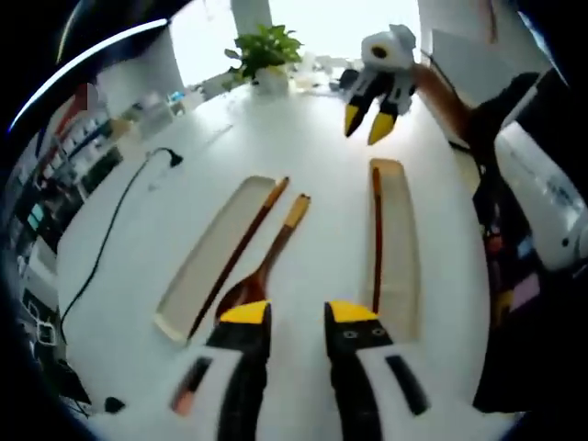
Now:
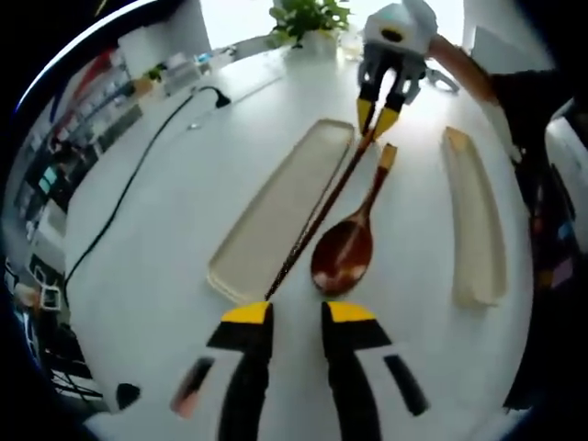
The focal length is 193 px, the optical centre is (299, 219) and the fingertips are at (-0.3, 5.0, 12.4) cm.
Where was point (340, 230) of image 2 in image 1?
[235, 290]
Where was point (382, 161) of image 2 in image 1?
[289, 217]
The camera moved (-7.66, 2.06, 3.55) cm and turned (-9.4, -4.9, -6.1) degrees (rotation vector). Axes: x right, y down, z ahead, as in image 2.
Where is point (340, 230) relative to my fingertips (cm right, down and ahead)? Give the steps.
Match in image 1: (235, 290)
Lens distortion: too large to triangulate
Depth ≈ 14.0 cm
Right of the camera = (x - centre x) × depth / focal length = (340 - 299) × 14.0 / 193 = 3.0 cm
Down from the camera = (y - centre y) × depth / focal length = (230 - 219) × 14.0 / 193 = 0.8 cm
From the fingertips = (right, down, depth) - fingertips = (3.0, 0.8, 14.0) - (-0.3, 5.0, 12.4) = (3.3, -4.2, 1.6) cm
Between the fingers? no
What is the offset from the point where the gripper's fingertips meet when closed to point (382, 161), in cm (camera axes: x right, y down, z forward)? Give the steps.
Match in image 1: (289, 217)
Lens distortion: too large to triangulate
Depth ≈ 18.4 cm
Right of the camera ≈ 8.8 cm
Down from the camera ≈ -6.1 cm
From the fingertips = (right, down, depth) - fingertips = (8.8, -6.1, 18.4) - (-0.3, 5.0, 12.4) = (9.1, -11.1, 6.0) cm
Between the fingers? no
